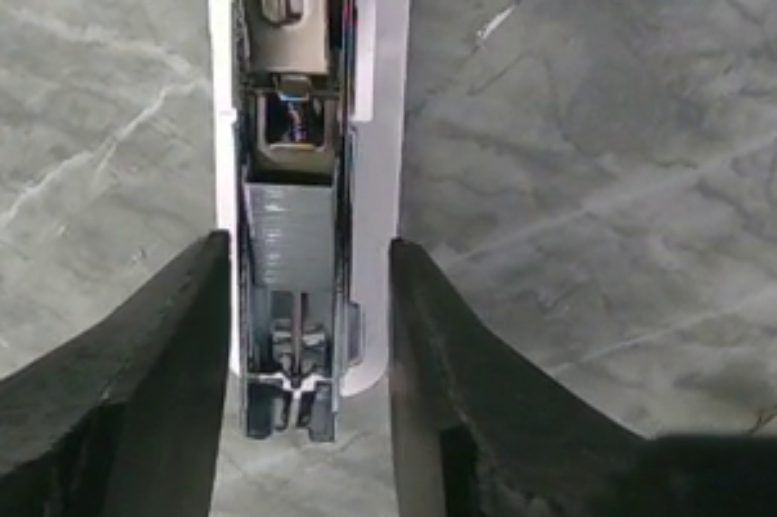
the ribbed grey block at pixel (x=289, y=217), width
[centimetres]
1.2 centimetres
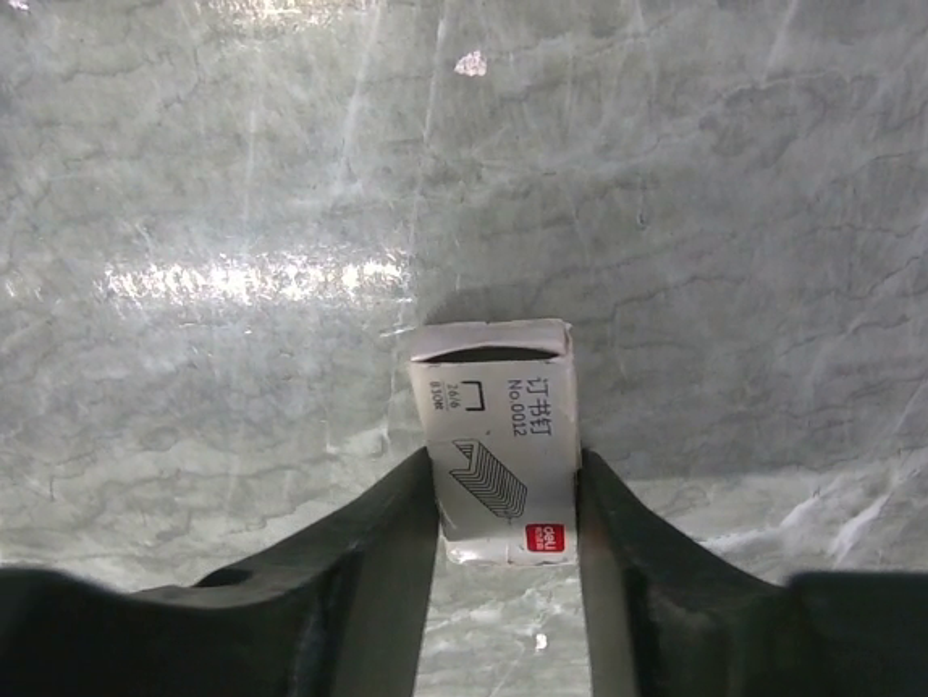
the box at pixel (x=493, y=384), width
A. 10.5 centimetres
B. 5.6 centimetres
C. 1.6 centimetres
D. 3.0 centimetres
D
